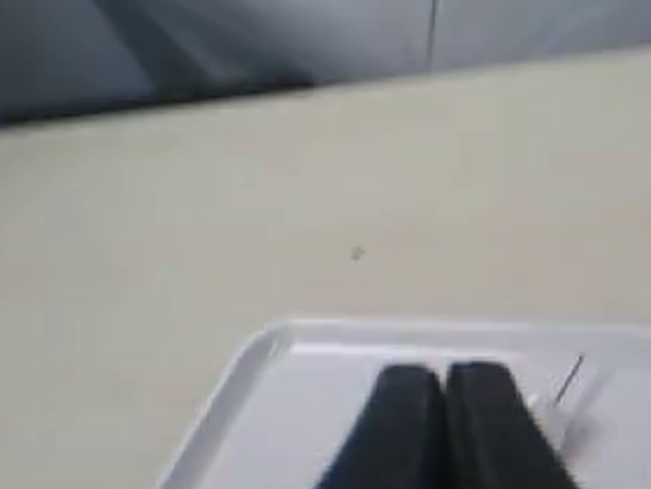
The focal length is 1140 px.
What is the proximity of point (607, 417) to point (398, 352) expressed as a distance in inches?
4.86

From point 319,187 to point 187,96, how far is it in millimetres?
557

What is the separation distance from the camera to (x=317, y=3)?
37.76 inches

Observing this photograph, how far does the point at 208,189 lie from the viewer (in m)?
0.789

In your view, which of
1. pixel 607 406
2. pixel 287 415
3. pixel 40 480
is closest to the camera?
pixel 607 406

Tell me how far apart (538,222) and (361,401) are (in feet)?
0.453

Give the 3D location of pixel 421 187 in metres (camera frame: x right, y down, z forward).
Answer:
(0.058, -0.034, 0.685)

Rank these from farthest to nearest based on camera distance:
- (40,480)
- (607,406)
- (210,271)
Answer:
(210,271) → (40,480) → (607,406)

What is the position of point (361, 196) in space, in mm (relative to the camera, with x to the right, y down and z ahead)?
(22, -29, 706)

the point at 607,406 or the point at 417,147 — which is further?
the point at 417,147

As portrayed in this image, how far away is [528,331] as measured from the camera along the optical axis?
54.3 cm

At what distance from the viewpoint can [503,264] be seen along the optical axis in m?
0.602

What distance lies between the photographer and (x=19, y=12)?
1.249m

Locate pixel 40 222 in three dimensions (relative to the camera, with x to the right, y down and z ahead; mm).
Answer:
(-203, -17, 855)

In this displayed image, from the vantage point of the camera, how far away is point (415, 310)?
605mm

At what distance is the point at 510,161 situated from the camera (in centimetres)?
66.7

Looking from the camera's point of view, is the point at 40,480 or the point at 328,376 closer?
the point at 328,376

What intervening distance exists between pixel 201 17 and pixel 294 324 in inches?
22.28

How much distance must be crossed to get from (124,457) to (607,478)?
0.265 metres

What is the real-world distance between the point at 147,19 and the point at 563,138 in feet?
2.104

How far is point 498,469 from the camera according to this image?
9.4 cm

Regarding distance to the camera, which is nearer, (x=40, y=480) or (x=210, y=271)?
(x=40, y=480)

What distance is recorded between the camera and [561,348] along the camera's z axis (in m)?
0.533
